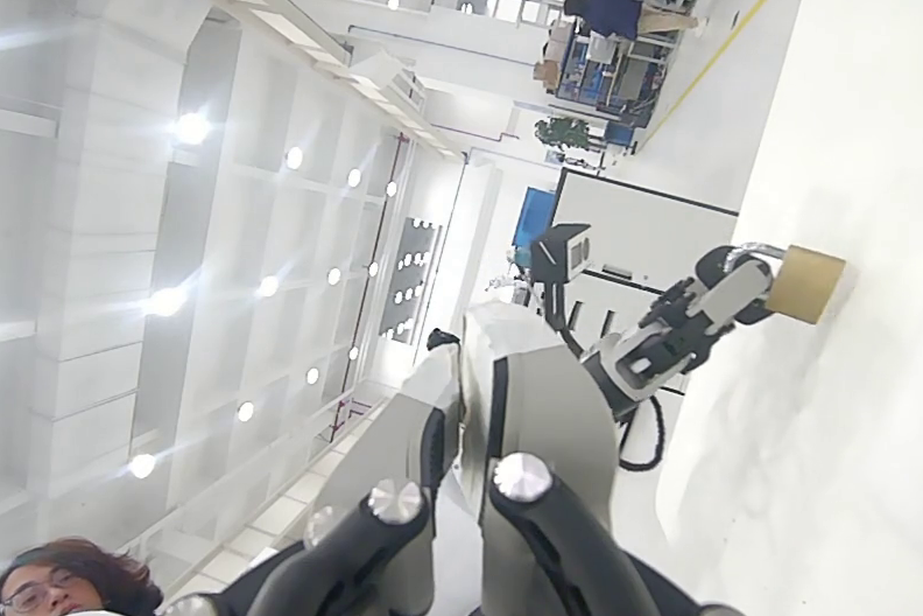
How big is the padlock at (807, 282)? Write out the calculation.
Physical span ≈ 4.1 cm
Edge pixels: (796, 318), (817, 252)
Span in the image = √((817 − 796)² + (318 − 252)²) = 69 px
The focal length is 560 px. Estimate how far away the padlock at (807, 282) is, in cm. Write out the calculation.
Distance from the camera = focal length × physical span / span in the image = 560 × 4.1 / 69 = 33.3 cm
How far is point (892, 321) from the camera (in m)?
0.267
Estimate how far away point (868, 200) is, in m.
0.317
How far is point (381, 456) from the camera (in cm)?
9.7
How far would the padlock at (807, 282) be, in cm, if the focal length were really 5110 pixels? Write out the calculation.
Distance from the camera = focal length × physical span / span in the image = 5110 × 4.1 / 69 = 303.6 cm
